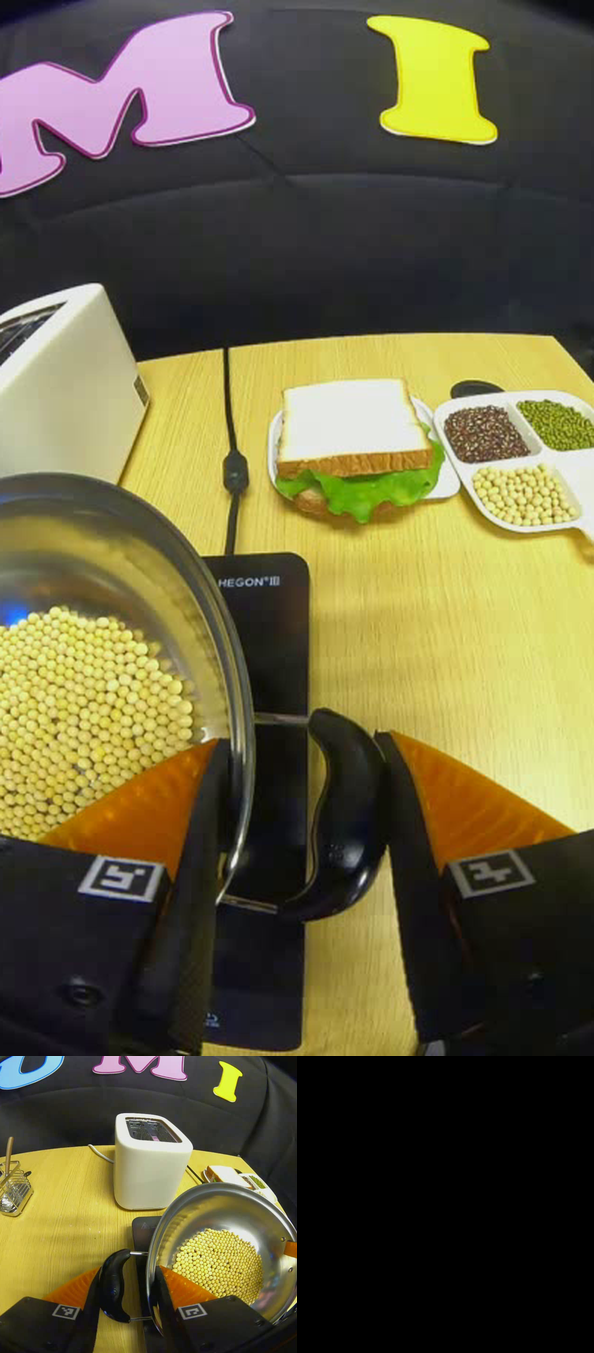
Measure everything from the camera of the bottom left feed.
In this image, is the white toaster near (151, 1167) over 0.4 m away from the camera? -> No
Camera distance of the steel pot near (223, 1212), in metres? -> 0.236 m
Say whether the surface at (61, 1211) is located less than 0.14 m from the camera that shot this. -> No
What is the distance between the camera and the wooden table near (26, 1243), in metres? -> 0.219 m
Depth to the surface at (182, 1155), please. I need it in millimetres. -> 215 mm
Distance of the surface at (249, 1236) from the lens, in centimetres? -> 23.7 cm
